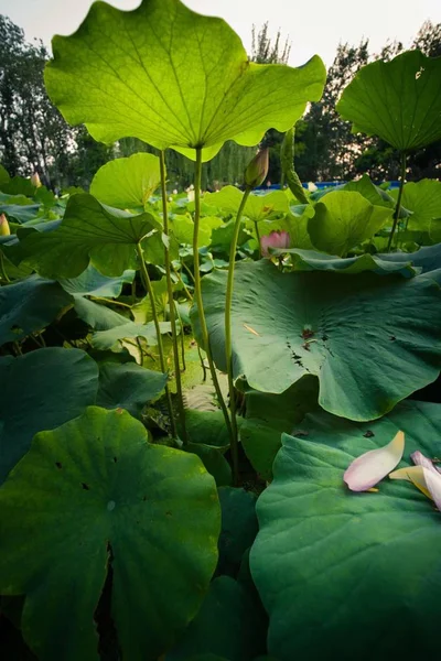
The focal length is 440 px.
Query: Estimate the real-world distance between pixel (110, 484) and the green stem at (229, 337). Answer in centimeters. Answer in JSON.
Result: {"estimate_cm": 33.6}
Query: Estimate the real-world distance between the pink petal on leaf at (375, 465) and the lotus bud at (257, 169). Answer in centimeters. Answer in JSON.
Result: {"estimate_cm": 56.5}
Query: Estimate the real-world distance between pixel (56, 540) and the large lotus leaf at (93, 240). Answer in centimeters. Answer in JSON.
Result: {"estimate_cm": 59.3}
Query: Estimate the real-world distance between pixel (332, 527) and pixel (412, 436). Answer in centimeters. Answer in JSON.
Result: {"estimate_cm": 22.5}
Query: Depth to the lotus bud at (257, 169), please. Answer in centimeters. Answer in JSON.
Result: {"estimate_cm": 83.2}
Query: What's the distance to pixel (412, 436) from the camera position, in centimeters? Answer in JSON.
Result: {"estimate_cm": 68.8}
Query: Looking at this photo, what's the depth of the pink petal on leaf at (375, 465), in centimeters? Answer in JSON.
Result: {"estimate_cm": 61.4}
